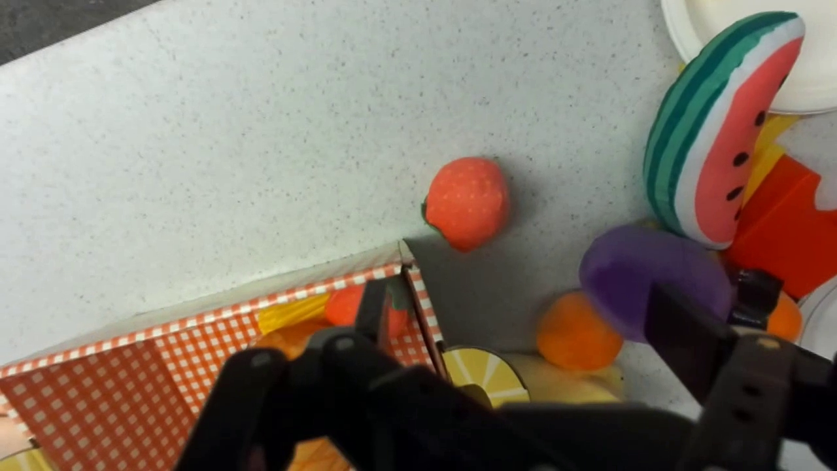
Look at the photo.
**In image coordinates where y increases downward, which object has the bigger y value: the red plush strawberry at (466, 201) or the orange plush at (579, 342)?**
the orange plush

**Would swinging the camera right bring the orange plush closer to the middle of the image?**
yes

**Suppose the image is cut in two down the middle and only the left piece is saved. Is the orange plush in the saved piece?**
no

